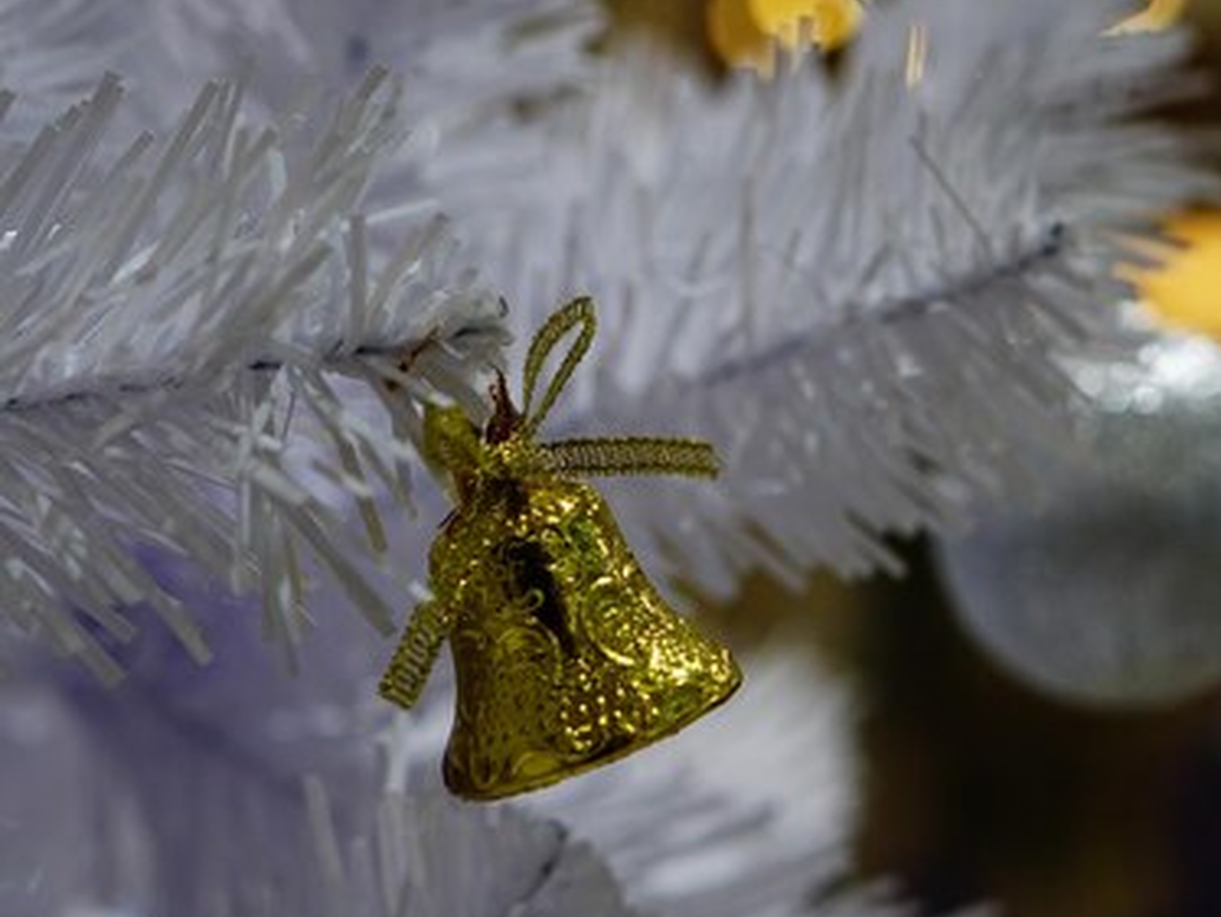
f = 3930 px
What depth does the camera see the white pine branch at (856, 252) at? Answer in a sentence.
Answer: The camera is separated from the white pine branch at (856, 252) by 0.471 m.
Which sits closer to the camera, the silver glitter bauble at (1144, 533) or the gold cord loop at (543, 354), in this frame? Answer in a sentence.
Answer: From the camera's viewpoint, the closer of the silver glitter bauble at (1144, 533) and the gold cord loop at (543, 354) is the gold cord loop.
Any idea how far the silver glitter bauble at (1144, 533) is from pixel (1176, 507)? Answer in a sentence.
Answer: The straight-line distance between the silver glitter bauble at (1144, 533) and pixel (1176, 507) is 0.008 m.
